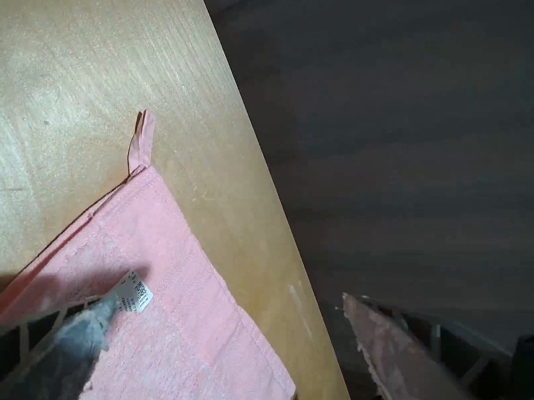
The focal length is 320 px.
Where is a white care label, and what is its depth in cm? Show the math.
Pixel: (132, 293)
Edges: (118, 309), (143, 282)
Size in the image = sqrt((143 - 118)^2 + (309 - 282)^2) = 37 px
Real size: about 2.4 cm
Distance from the camera = focal length * real size / size in the image = 320 * 2.4 / 37 = 20.8 cm
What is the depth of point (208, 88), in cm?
29.8
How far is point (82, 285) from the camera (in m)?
0.185
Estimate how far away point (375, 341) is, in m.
0.091
